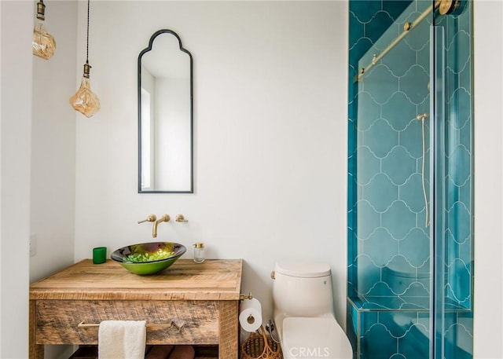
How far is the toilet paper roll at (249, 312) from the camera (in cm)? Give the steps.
Endpoints: (252, 297), (252, 332)
Real size: about 15.7 cm
Size in the image = 332 - 297 = 35 px
Focal length: about 280 px
Depth = focal length * real size / size in the image = 280 * 15.7 / 35 = 125.6 cm
